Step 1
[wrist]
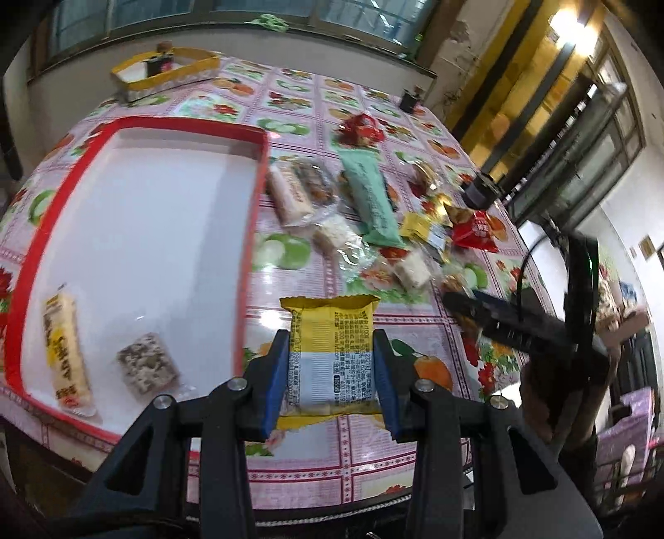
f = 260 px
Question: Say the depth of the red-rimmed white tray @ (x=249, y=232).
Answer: 18.9 cm

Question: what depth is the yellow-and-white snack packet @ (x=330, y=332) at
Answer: 11.4 cm

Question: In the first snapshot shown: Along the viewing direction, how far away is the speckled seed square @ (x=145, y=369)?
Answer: 11.3 cm

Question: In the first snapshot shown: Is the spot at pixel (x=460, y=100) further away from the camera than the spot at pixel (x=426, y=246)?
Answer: yes

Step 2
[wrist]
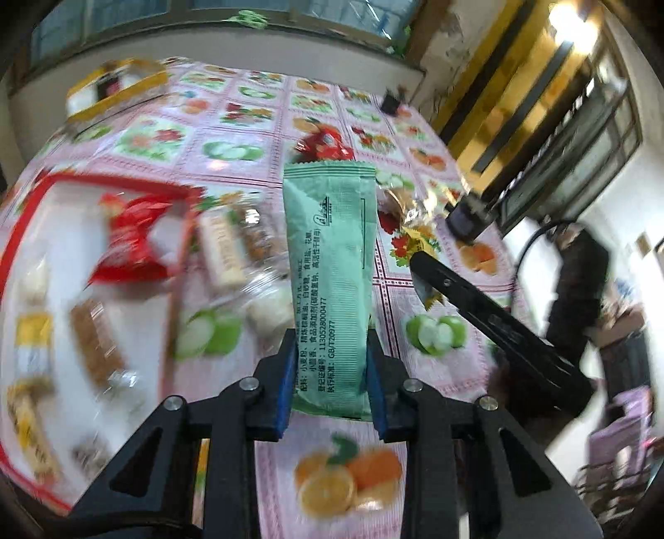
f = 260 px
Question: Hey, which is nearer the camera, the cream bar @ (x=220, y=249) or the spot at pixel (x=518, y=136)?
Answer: the cream bar @ (x=220, y=249)

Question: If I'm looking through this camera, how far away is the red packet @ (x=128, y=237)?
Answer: 14.2 cm

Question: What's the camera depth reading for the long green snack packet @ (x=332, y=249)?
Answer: 11.4 cm

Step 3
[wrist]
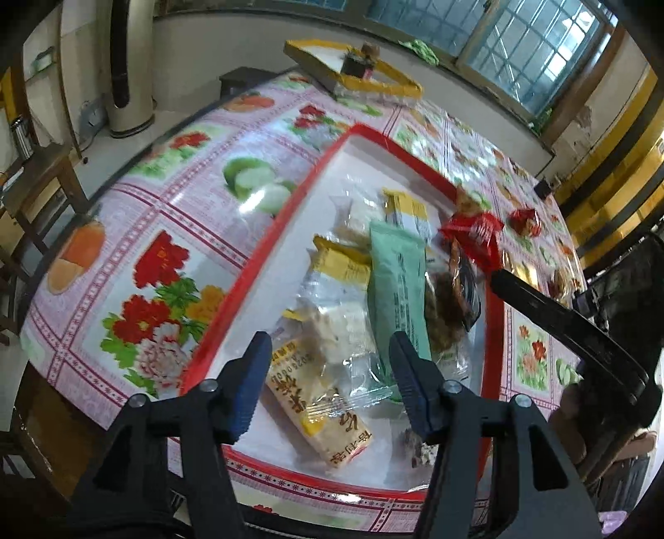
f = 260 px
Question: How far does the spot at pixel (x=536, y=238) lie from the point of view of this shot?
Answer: 39.3 cm

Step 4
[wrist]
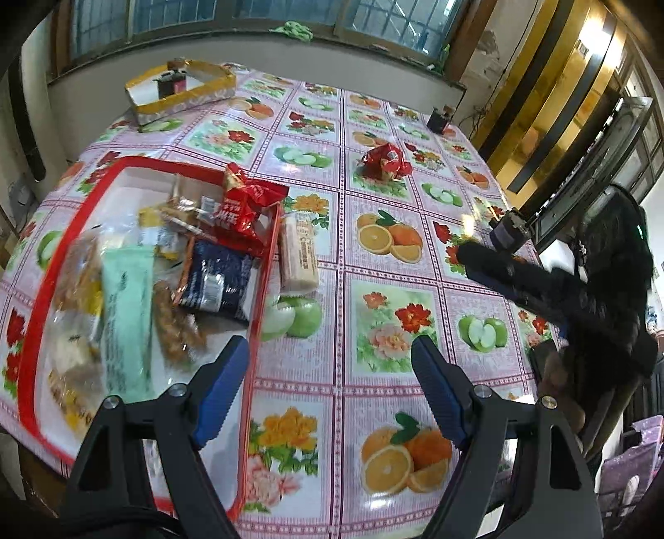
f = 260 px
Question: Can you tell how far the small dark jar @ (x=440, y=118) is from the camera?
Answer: 53.8 cm

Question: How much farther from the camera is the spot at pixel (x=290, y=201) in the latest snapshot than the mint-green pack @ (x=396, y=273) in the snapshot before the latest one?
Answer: 12.3 cm

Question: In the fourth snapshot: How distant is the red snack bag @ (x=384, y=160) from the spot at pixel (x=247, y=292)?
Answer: 25.9 cm

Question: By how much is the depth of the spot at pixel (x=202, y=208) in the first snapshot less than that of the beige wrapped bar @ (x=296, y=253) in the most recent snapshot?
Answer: 3.7 cm

